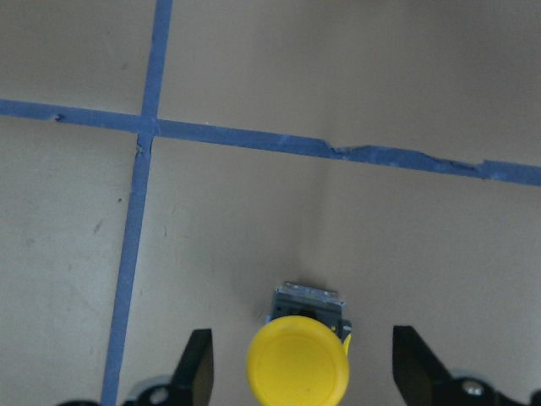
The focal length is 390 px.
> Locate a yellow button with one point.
column 297, row 366
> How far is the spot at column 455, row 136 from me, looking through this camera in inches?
~8.1 inches
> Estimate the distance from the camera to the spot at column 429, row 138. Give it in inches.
~8.2 inches
